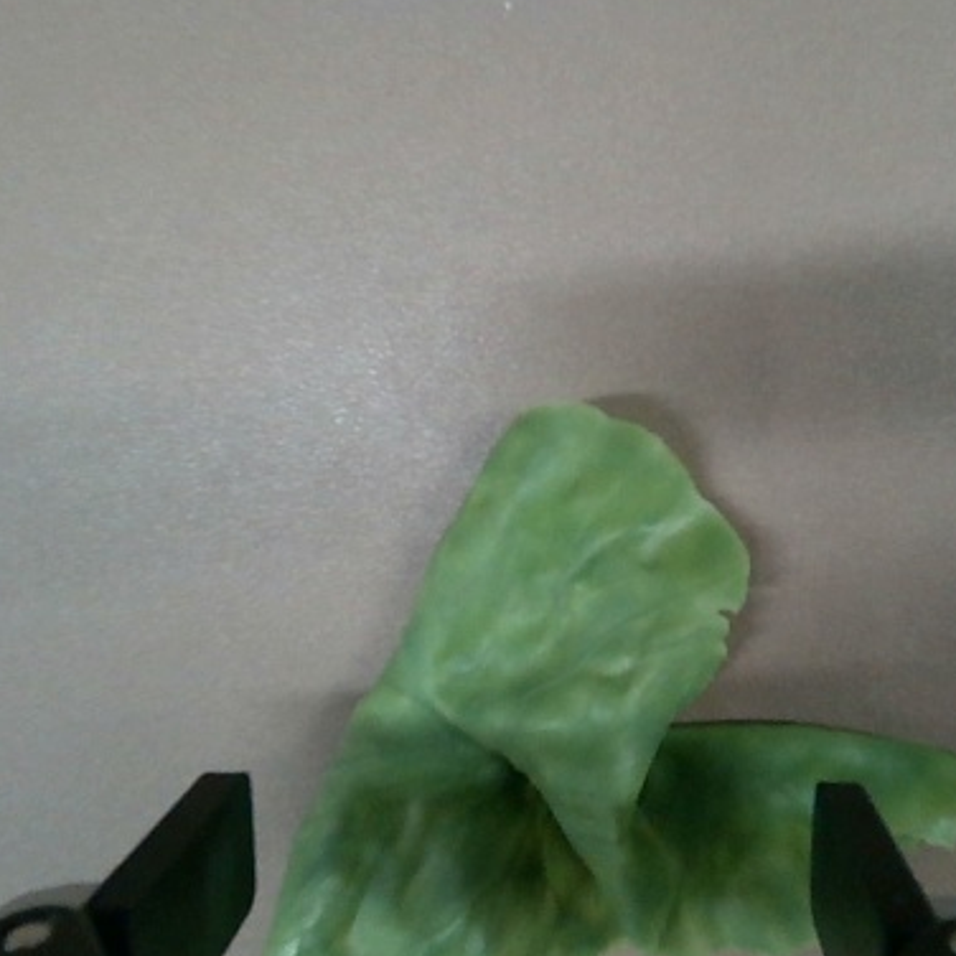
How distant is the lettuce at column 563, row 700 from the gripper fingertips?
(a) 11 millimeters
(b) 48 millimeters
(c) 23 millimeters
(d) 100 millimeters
c

